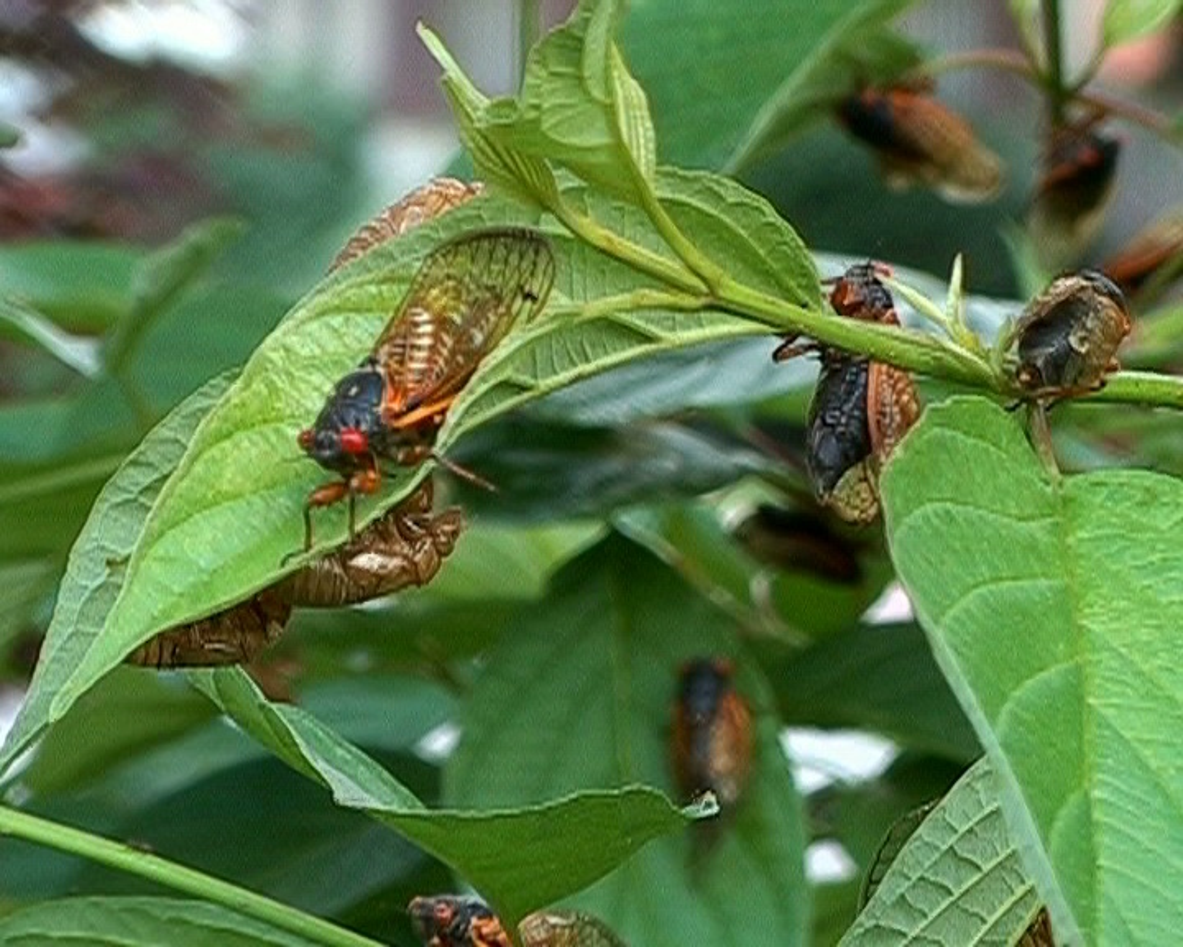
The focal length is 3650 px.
**Question:** What's the actual width across the cicada with red eye seen at column 424, row 359? [cm] Round it. Leave out the unit.
**Answer:** 1

**Question:** real length of the cicada with red eye seen at column 424, row 359? [cm] Round it. Leave out the unit.
**Answer:** 4

**Question:** In this picture, how far from the camera is the cicada with red eye seen at column 424, row 359? [cm] Round it. Leave out the unit.
**Answer:** 41

